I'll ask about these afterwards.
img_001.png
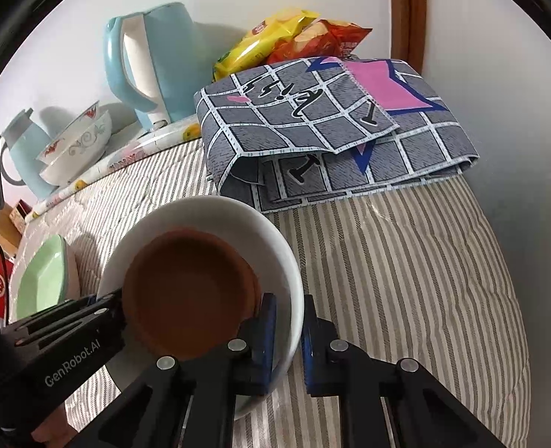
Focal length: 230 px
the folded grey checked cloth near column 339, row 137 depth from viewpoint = 18.4 cm
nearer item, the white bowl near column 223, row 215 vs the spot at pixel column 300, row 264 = the white bowl near column 223, row 215
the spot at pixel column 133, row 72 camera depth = 21.8 cm
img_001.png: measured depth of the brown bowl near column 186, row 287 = 12.1 cm
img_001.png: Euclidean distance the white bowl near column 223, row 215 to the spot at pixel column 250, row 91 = 16.4 cm
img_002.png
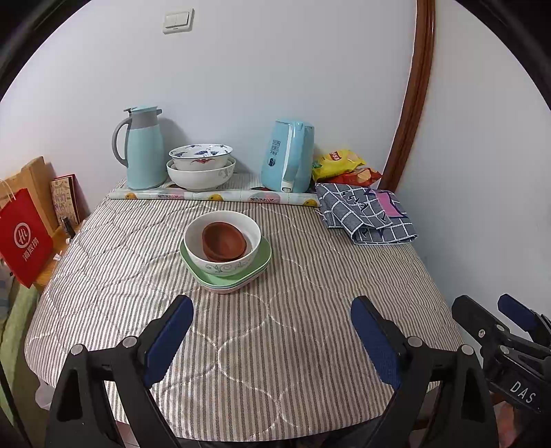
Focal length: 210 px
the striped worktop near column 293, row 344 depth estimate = 28.1 cm
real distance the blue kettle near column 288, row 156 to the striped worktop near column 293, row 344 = 39.3 cm
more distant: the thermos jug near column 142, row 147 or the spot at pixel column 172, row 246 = the thermos jug near column 142, row 147
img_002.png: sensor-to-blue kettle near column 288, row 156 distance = 46.6 cm
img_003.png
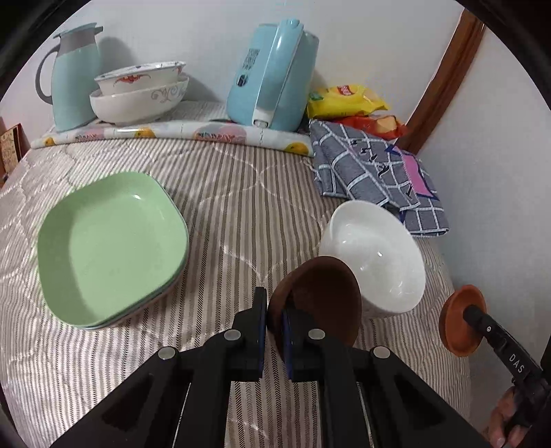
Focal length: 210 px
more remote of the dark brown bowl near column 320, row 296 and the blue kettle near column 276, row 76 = the blue kettle
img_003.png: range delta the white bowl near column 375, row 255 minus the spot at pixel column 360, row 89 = -12.1 cm
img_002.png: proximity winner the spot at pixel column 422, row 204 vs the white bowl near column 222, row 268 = the white bowl near column 222, row 268
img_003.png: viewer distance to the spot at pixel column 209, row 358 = 6.1 cm
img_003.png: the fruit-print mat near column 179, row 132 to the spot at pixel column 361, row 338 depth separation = 8.3 cm
